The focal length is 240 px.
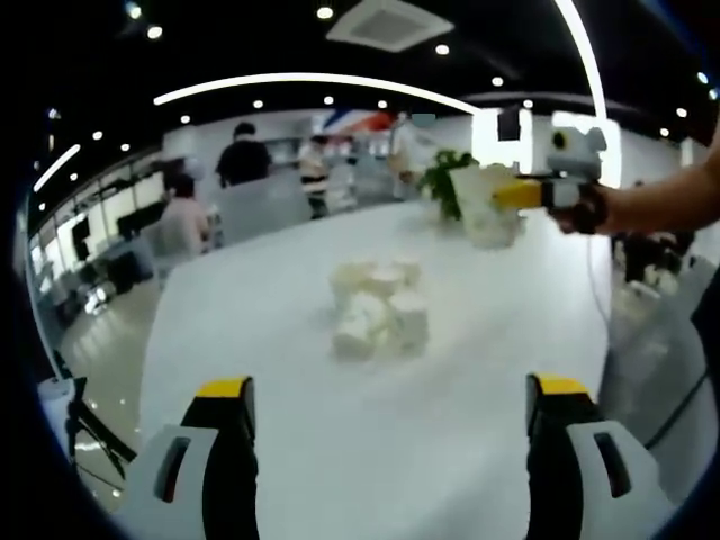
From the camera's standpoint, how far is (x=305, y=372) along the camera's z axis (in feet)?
1.017

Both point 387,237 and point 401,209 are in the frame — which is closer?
point 387,237

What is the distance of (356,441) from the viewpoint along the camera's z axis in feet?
0.713

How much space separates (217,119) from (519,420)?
5.412m

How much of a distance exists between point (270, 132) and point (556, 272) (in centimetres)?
513.7

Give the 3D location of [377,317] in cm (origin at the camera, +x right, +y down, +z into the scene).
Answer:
(-1.0, 6.0, 34.8)

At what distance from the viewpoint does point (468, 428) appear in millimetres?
222

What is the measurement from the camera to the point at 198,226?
1.419 meters

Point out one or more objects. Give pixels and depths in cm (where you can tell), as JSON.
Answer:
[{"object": "white table", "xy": [293, 383], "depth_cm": 29.1}, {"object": "tripod", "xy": [101, 430]}, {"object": "white paper cup", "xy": [488, 207], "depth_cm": 20.5}, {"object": "green plant", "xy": [444, 180], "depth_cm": 75.4}]

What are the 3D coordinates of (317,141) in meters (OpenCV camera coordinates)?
(-1.413, -2.875, 4.376)

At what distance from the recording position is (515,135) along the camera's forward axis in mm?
1572

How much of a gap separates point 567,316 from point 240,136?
8.477 ft

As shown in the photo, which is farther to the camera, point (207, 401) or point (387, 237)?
point (387, 237)

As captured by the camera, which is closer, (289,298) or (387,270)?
(387,270)

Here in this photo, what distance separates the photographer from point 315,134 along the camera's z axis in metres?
4.300

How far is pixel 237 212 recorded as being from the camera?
0.912 meters

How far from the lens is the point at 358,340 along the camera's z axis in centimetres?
31.6

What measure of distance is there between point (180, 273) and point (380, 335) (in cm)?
80.9
